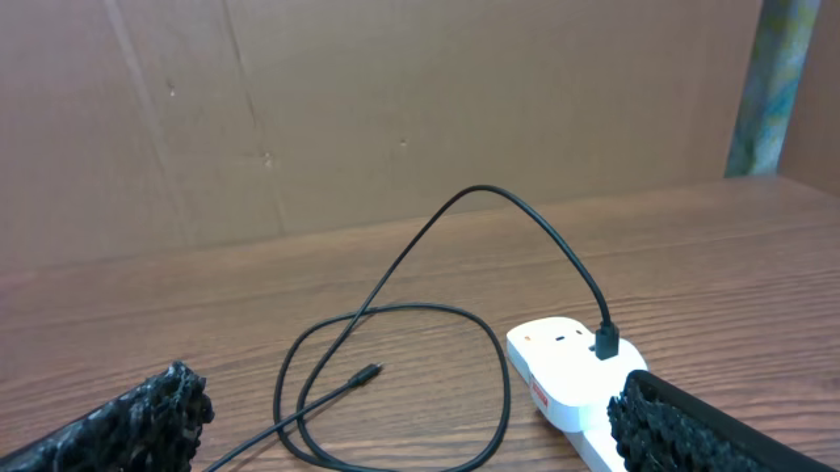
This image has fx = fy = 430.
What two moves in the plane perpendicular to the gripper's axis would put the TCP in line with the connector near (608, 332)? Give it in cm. 11.5 right; 8.9 down
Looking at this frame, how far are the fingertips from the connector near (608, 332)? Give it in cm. 20.0
